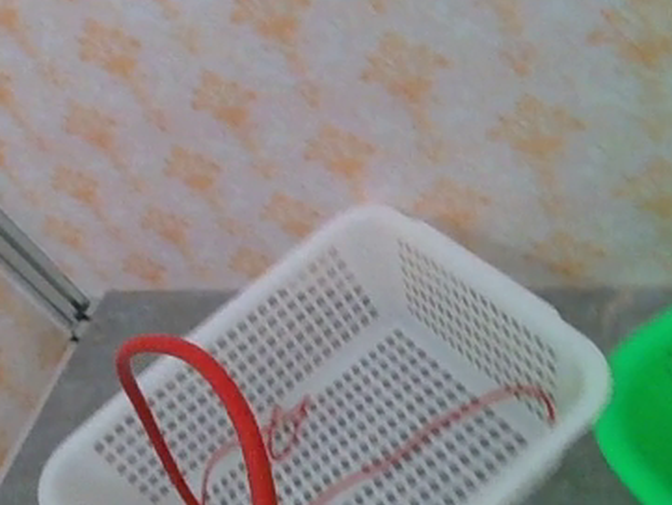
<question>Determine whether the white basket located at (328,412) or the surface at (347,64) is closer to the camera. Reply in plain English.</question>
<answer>Out of the white basket located at (328,412) and the surface at (347,64), closest to the camera is the surface at (347,64).</answer>
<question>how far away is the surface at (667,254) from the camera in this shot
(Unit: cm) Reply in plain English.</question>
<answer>The surface at (667,254) is at a depth of 54 cm.</answer>
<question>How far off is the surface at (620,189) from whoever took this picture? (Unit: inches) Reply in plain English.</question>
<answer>The camera is separated from the surface at (620,189) by 20 in.</answer>
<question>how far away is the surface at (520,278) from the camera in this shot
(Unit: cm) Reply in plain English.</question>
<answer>Along the camera's viewing axis, the surface at (520,278) is 61 cm out.</answer>
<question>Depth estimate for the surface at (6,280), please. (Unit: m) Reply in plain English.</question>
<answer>The camera sees the surface at (6,280) at a depth of 0.80 m.</answer>
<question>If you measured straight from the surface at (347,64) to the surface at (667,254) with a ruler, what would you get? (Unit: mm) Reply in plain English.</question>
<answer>From the surface at (347,64) to the surface at (667,254) it is 267 mm.</answer>
